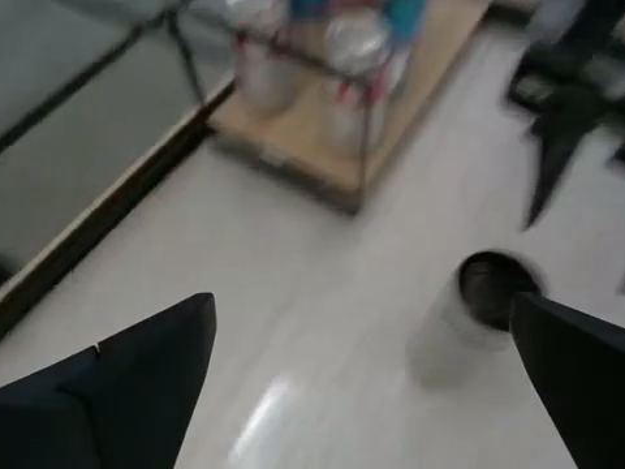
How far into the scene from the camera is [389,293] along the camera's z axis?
0.427 meters

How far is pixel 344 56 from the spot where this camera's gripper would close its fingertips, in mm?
292

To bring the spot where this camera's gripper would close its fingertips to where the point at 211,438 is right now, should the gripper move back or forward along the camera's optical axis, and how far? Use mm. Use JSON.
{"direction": "forward", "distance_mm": 253}

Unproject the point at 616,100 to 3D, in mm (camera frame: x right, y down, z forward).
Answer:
(179, -79, 242)

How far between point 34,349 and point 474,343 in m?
0.398

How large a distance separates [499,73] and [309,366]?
1.529ft

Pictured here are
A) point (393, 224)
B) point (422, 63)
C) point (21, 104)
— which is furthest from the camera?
point (21, 104)

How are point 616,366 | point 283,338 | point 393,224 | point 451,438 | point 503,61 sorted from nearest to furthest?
point 616,366
point 451,438
point 283,338
point 393,224
point 503,61

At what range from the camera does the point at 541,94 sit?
260 millimetres

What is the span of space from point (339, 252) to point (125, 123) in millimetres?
1508

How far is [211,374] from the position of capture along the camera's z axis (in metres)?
0.392

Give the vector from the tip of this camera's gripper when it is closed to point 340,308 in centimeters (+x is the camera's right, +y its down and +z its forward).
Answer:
(1.5, 5.4, 31.6)

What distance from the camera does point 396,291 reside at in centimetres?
42.8

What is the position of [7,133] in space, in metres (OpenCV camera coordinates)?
(-1.112, -0.368, 1.560)

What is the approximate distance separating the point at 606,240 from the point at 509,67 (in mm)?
277

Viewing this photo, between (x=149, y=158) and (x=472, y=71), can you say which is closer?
(x=149, y=158)

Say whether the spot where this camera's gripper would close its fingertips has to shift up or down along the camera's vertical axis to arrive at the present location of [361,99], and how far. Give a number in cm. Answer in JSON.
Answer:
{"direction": "up", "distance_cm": 14.1}

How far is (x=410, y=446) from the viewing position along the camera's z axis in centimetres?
35.5

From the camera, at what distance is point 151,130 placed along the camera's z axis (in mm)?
1645

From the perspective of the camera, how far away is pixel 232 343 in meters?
0.409

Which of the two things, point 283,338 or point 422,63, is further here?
point 422,63

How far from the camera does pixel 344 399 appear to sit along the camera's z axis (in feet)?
1.238

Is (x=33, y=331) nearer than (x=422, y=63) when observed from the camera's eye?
Yes

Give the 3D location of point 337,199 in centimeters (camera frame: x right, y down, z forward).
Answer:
(2.8, -3.8, 46.6)

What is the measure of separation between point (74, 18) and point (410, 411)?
2.374m

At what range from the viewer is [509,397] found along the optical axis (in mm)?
374

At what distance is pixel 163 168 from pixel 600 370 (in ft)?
1.594
